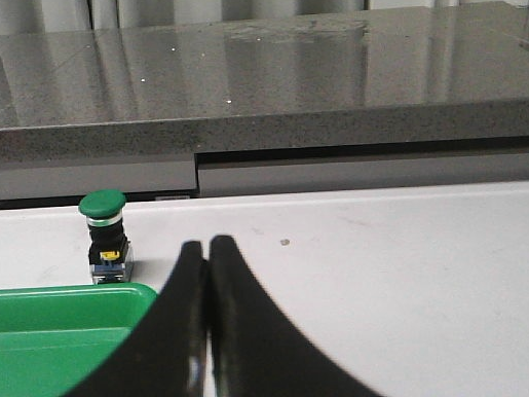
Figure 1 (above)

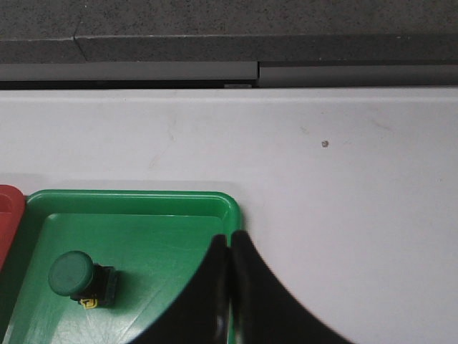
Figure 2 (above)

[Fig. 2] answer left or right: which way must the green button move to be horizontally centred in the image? Right
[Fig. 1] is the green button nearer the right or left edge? Left
